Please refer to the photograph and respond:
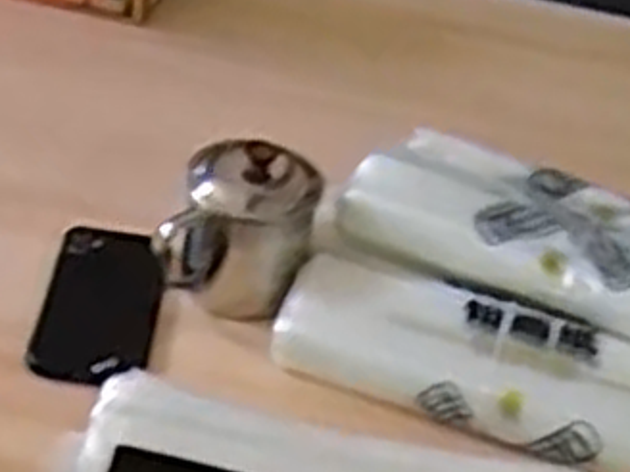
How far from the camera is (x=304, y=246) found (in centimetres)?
87.3

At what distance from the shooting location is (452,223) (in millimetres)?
869

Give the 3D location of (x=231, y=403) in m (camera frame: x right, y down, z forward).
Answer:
(-0.050, 0.101, 0.801)

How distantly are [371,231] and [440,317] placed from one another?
0.250 ft

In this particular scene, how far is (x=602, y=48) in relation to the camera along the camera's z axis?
117.4 cm

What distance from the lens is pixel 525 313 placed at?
0.854 m

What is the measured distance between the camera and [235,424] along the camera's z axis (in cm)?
78.6

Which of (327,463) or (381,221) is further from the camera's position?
(381,221)

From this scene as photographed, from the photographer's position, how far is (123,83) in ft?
3.720

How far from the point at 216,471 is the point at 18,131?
18.02 inches

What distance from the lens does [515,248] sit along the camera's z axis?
85.9 cm

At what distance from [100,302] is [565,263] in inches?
11.66

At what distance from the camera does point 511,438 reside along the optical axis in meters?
0.808

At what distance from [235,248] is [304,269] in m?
0.047

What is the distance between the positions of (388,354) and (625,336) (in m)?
0.146

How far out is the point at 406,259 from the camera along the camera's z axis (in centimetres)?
87.7

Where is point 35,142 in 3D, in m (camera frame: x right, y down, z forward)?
(-0.234, -0.078, 1.105)

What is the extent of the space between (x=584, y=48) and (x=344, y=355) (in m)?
0.463

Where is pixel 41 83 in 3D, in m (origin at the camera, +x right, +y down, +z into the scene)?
(-0.235, -0.131, 1.135)

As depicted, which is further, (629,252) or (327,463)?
(629,252)
